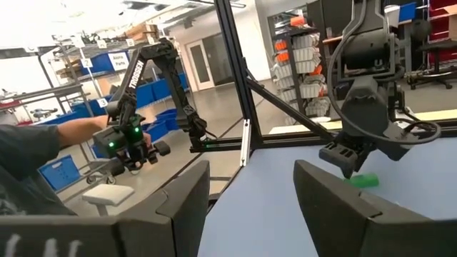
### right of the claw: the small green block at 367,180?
Yes.

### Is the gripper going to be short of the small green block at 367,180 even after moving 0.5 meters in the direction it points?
No.

